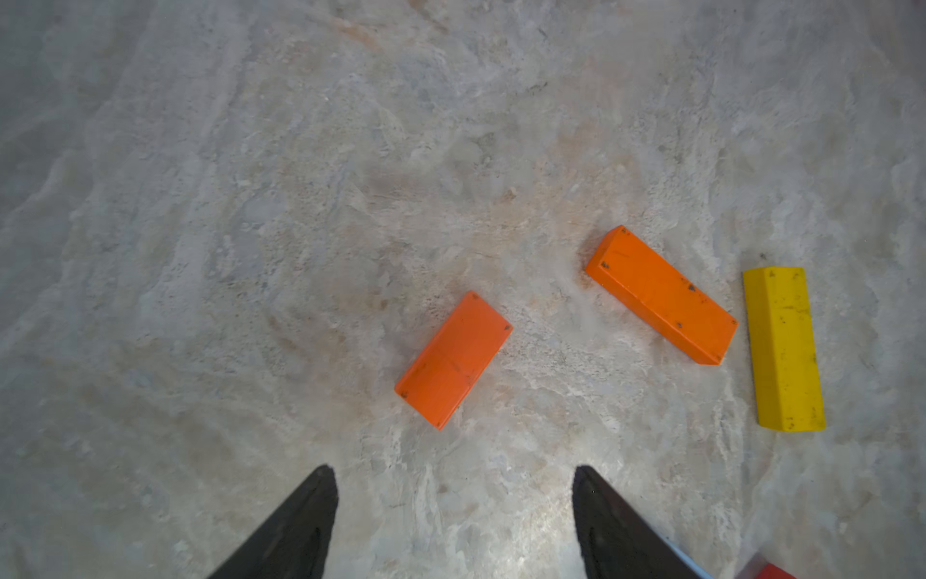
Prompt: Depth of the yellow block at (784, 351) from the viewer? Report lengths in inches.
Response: It's 7.6 in away.

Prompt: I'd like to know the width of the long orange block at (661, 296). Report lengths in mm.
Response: Roughly 33 mm.

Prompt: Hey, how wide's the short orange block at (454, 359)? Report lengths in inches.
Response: Just about 1.2 in.

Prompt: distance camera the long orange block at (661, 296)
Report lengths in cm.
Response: It's roughly 18.5 cm from the lens.

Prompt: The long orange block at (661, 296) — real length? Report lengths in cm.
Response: I make the long orange block at (661, 296) about 9.4 cm.

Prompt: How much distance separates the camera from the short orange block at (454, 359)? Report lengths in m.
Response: It's 0.161 m away.

